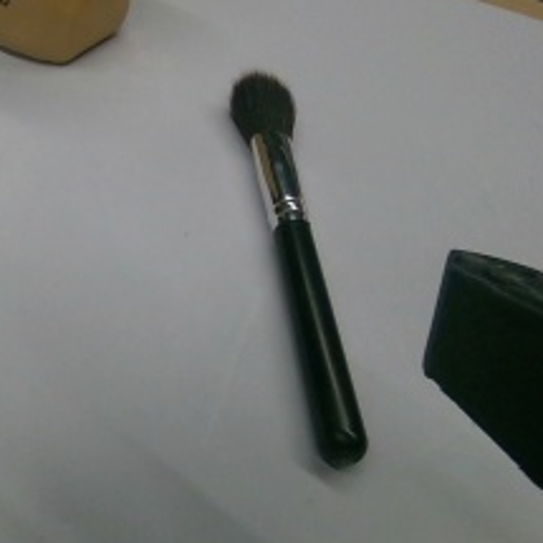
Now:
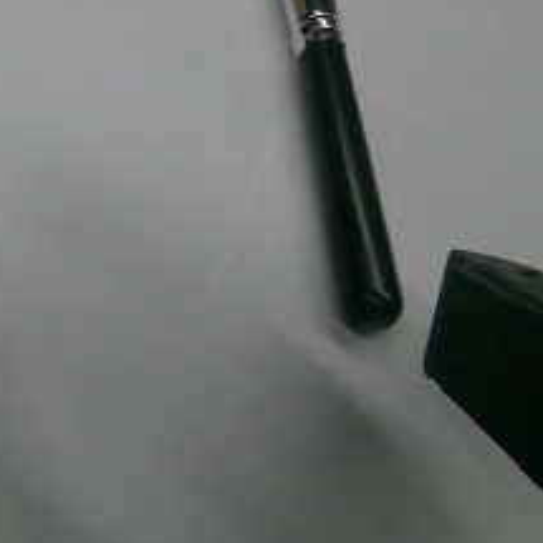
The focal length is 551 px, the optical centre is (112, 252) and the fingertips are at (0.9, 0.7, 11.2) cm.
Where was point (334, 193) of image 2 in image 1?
[307, 347]
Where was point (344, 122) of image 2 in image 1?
[313, 290]
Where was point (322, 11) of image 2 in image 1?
[290, 196]
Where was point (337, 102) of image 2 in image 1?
[306, 273]
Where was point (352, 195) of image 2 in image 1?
[322, 349]
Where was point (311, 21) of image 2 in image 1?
[283, 204]
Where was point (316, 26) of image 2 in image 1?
[287, 208]
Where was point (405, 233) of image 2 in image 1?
[369, 380]
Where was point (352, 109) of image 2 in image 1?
[318, 280]
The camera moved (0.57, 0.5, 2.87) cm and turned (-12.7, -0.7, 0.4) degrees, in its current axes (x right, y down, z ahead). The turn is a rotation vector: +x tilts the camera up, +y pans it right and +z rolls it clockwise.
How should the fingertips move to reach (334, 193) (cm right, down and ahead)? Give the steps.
In image 1: (307, 347)
Lens distortion: small
With the camera's turn undone = (307, 347) rotated by (12.7, 0.7, -0.4) degrees = (312, 223)
Parallax in y = 223 − 193 = 30 px
Pixels from centre = 223 − 252 = -29 px
Depth = (focal length × move down − pixels from centre × move ahead) / parallax = (551 × 0.5 − (-29) × 2.87) / 30 = (275.5 − (-83.23)) / 30 = 358.73 / 30 = 12.0 cm
Right of the camera = (x − centre x) × depth / focal length = (334 − 112) × 12.0 / 551 = 4.8 cm
Down from the camera = (y − centre y) × depth / focal length = (193 − 252) × 12.0 / 551 = -1.3 cm
From the fingertips = (right, down, depth) − fingertips = (4.8, -1.3, 12.0) − (0.9, 0.7, 11.2) = (3.9, -2.0, 0.8) cm
If I closed now, would that point be between the fingertips? maybe
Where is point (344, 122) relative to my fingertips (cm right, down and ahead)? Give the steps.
In image 1: (313, 290)
Lens distortion: small
With the camera's turn undone = (313, 290) rotated by (12.7, 0.7, -0.4) degrees = (323, 166)
Parallax in y = 166 − 122 = 44 px
Pixels from centre = 166 − 252 = -86 px
Depth = (focal length × move down − pixels from centre × move ahead) / parallax = (551 × 0.5 − (-86) × 2.87) / 44 = (275.5 − (-246.82)) / 44 = 522.32 / 44 = 11.9 cm
Right of the camera = (x − centre x) × depth / focal length = (344 − 112) × 11.9 / 551 = 5.0 cm
Down from the camera = (y − centre y) × depth / focal length = (122 − 252) × 11.9 / 551 = -2.8 cm
From the fingertips = (right, down, depth) − fingertips = (5.0, -2.8, 11.9) − (0.9, 0.7, 11.2) = (4.1, -3.5, 0.7) cm
If I closed now, would that point be between the fingertips? no
